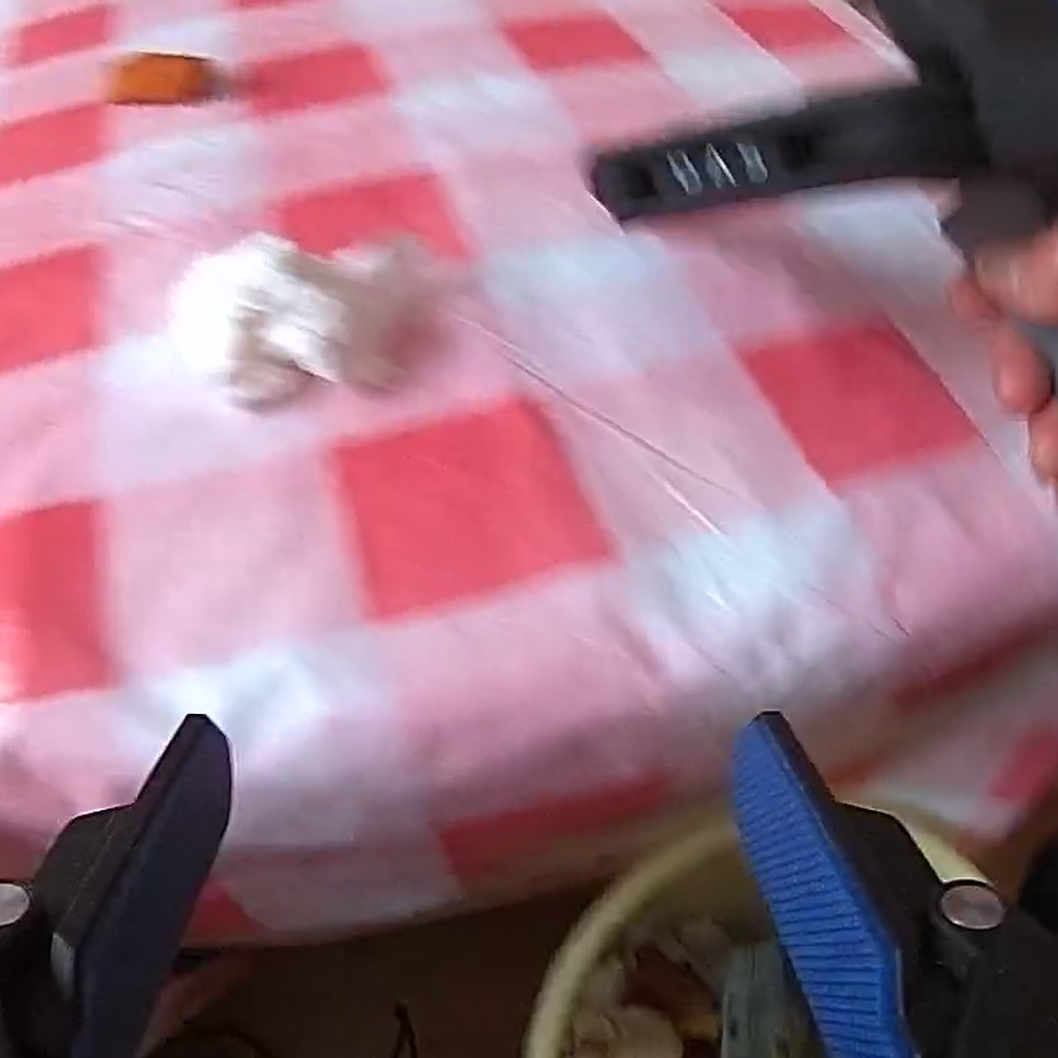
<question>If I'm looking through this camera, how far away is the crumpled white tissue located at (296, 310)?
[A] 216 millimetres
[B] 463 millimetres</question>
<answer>[A] 216 millimetres</answer>
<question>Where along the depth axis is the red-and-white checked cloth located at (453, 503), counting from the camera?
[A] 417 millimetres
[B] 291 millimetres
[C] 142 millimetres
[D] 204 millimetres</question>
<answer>[D] 204 millimetres</answer>
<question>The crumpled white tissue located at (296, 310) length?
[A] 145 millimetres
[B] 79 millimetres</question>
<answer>[B] 79 millimetres</answer>
